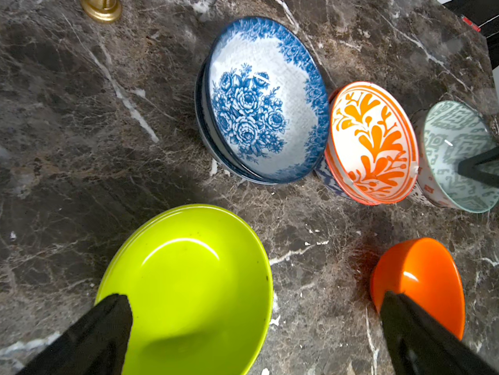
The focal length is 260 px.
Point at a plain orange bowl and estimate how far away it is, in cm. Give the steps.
Position in the image: (414, 270)
Opposite edges: (376, 265), (464, 295)
Size in pixels = √((464 - 376)² + (295 - 265)²) = 93 px
Physical size ≈ 10.7 cm
Distance from the camera = focal length × physical size / size in pixels = 260 × 10.7 / 93 = 29.9 cm
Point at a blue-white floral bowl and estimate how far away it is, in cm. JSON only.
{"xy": [263, 79], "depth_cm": 24.2}
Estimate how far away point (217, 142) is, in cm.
18.1
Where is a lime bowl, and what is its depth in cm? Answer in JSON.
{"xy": [190, 267], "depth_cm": 20.6}
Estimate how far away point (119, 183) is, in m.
0.203
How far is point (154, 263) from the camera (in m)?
0.193
